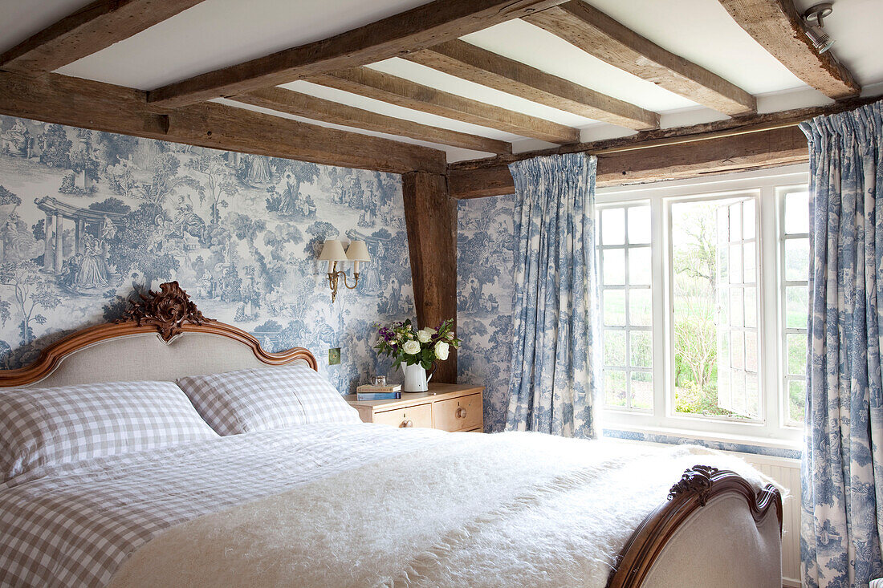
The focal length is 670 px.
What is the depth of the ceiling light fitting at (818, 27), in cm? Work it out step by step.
Edges: (818, 3), (820, 53)
Real size ≈ 17.4 cm
Size in the image = √((820 - 818)² + (53 - 3)²) = 50 px
Depth = focal length × real size / size in the image = 670 × 17.4 / 50 = 233.2 cm
